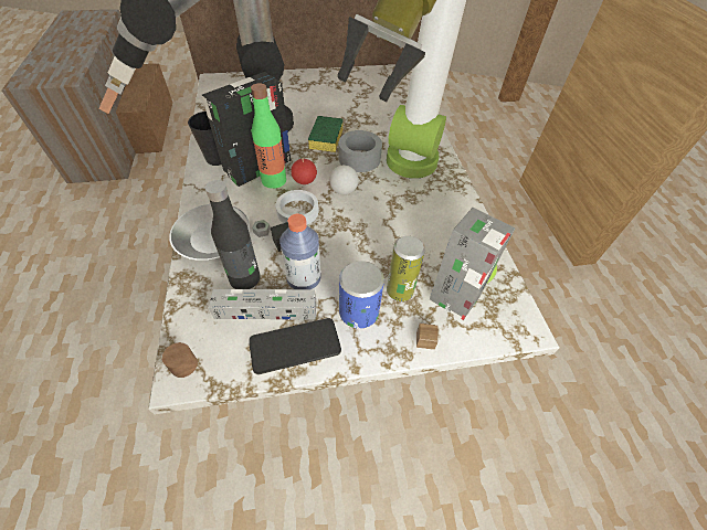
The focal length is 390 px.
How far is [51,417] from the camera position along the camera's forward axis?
123.9cm

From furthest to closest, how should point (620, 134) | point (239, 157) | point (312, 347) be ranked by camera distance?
point (620, 134)
point (239, 157)
point (312, 347)

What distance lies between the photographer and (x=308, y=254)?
0.669 meters

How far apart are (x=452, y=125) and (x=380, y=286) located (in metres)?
1.995

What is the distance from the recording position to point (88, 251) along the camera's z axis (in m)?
1.660

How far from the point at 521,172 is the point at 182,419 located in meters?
1.935

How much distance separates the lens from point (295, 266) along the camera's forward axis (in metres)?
0.688

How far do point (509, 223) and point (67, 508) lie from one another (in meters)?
1.922

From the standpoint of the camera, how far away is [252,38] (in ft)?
2.864

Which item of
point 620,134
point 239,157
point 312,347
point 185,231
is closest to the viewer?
point 312,347

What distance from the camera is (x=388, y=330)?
0.700 m

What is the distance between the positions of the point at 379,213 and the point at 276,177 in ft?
0.831

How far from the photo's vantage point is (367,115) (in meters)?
1.133

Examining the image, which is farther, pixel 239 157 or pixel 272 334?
pixel 239 157

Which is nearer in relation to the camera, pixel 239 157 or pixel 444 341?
pixel 444 341

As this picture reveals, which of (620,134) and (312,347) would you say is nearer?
(312,347)

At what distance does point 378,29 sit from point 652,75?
1.205 metres

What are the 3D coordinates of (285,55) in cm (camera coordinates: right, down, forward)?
(-21.8, -67.3, 125.3)

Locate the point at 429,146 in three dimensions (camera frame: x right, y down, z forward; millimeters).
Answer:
(172, -271, 888)

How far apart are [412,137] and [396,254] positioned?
0.374 m

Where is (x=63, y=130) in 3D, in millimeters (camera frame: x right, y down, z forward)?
(-1270, -588, 1706)

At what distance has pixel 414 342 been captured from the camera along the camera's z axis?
0.687 meters

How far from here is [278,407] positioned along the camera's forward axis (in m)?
1.280
